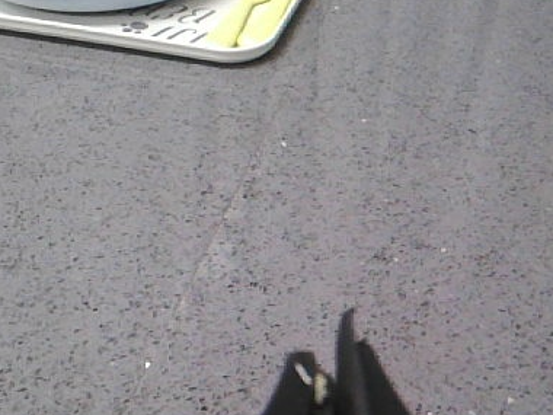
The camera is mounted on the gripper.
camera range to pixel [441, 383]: 29 cm
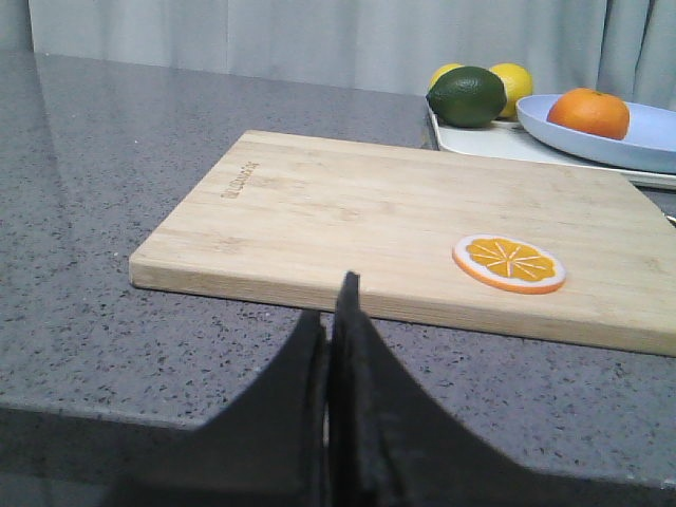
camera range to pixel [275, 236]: 29 cm
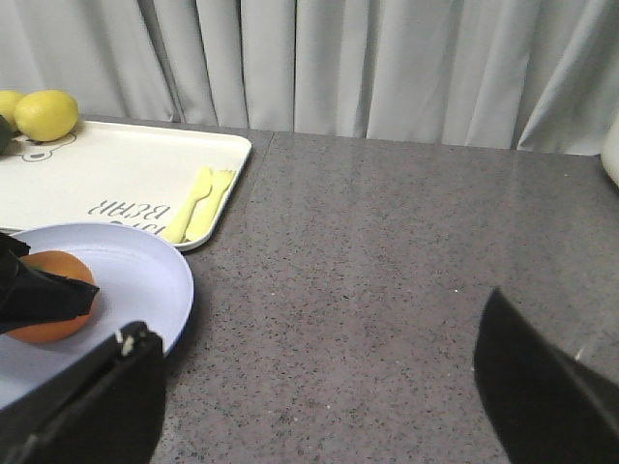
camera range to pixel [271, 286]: 45 cm
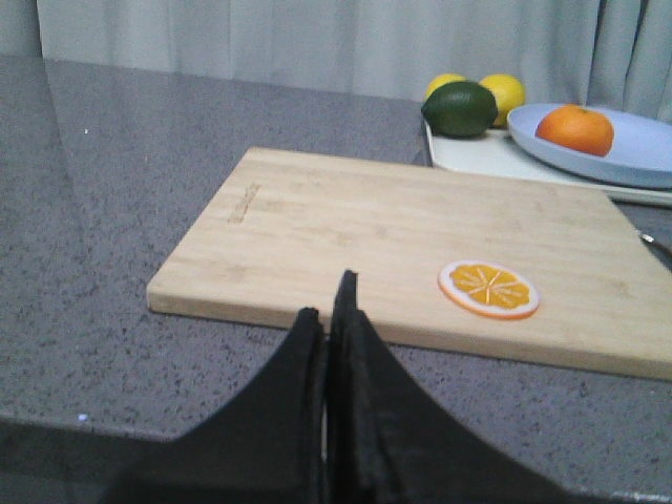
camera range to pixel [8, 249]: 33 cm
